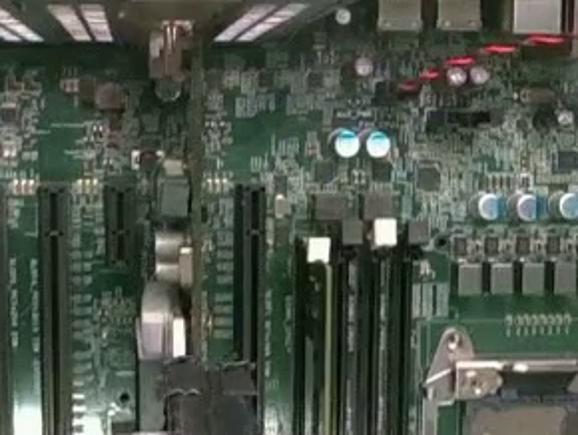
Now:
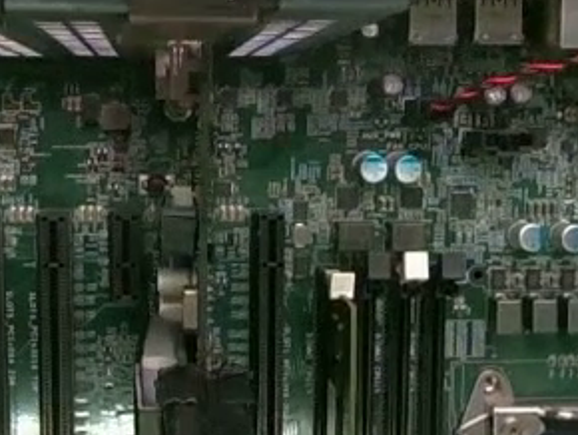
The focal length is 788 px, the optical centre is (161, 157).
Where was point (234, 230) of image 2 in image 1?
[219, 201]
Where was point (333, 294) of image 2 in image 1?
[311, 258]
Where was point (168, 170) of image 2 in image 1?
[158, 146]
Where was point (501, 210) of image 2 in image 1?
[462, 183]
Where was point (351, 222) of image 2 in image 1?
[327, 194]
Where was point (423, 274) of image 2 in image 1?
[391, 240]
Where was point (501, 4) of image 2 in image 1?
out of view
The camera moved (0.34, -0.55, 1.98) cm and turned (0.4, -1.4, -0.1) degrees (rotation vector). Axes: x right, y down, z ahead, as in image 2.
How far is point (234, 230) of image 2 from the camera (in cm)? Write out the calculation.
In image 1: (219, 201)
Lens distortion: small
Corrected for the turn = (219, 201) rotated by (-0.4, 1.4, 0.1) degrees = (238, 207)
Shift in y = 207 - 230 = -23 px
Pixels from centre = 207 - 157 = 50 px
Depth = (focal length * move down - pixels from centre * move ahead) / shift = (788 * (-0.55) - 50 * 1.98) / (-23) = (-433.4 - 99) / (-23) = -532.4 / (-23) = 23.1 cm
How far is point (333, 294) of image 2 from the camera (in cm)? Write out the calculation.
In image 1: (311, 258)
Lens distortion: small
Corrected for the turn = (311, 258) rotated by (-0.4, 1.4, 0.1) degrees = (331, 264)
Shift in y = 264 - 294 = -30 px
Pixels from centre = 264 - 157 = 107 px
Depth = (focal length * move down - pixels from centre * move ahead) / shift = (788 * (-0.55) - 107 * 1.98) / (-30) = (-433.4 - 211.86) / (-30) = -645.26 / (-30) = 21.5 cm
